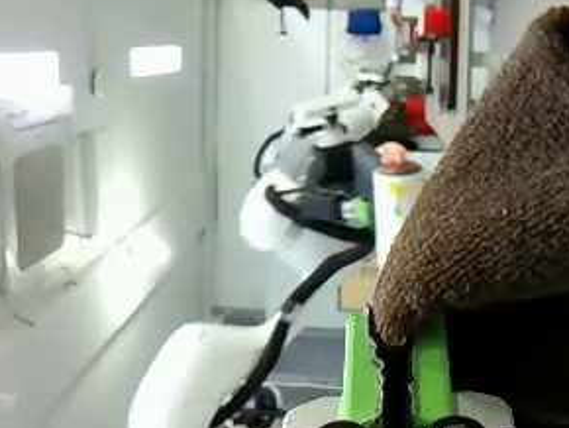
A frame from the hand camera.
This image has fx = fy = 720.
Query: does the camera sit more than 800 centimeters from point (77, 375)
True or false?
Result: false
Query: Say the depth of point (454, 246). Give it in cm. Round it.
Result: 12
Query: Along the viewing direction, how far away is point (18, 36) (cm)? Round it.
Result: 278
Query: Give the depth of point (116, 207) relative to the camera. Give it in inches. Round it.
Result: 156
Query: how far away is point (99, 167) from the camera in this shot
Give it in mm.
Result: 3690
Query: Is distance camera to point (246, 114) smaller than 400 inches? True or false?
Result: true
